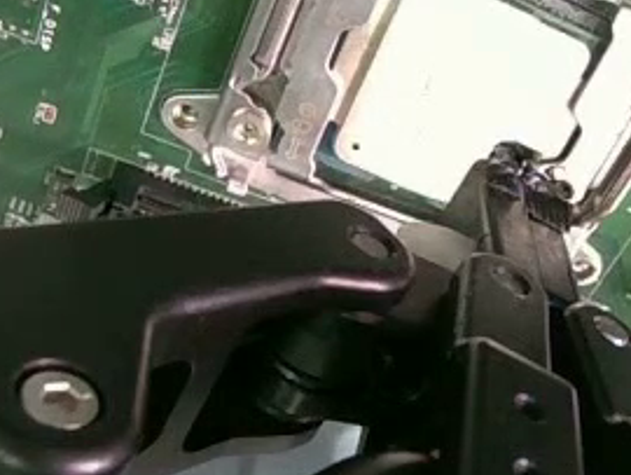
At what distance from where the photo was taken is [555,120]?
18.1 centimetres

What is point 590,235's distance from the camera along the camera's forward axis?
0.203 m

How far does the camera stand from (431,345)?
110mm

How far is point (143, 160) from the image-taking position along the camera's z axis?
20.0 centimetres

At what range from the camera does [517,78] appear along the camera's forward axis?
0.176 meters

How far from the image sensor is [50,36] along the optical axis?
0.610ft

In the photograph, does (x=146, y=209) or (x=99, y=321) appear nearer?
(x=99, y=321)

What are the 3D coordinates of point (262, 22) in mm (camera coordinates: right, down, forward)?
(-9, -40, 176)

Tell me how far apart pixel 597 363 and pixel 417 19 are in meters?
0.084

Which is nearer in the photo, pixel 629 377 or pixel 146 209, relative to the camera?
pixel 629 377

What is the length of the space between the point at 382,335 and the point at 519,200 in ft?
0.163

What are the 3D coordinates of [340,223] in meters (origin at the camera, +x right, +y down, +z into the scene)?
(0.003, -0.002, 0.111)

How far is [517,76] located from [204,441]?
0.103 meters

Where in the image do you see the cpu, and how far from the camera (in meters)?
(459, 76), 0.176 meters

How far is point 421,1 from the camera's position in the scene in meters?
0.169

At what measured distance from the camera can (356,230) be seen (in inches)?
4.38

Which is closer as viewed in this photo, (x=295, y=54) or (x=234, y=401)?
(x=234, y=401)
